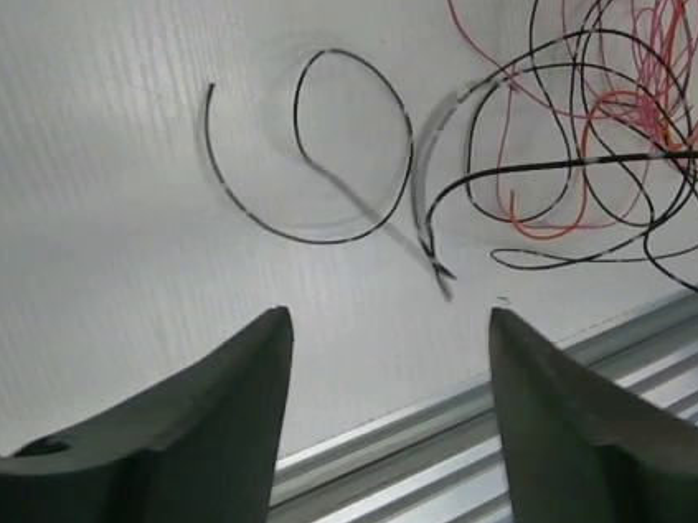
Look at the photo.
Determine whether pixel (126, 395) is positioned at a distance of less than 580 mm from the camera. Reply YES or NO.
YES
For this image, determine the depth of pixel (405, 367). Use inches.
12.8 in
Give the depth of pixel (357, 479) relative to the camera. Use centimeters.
33.1 cm
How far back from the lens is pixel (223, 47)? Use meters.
0.251 m
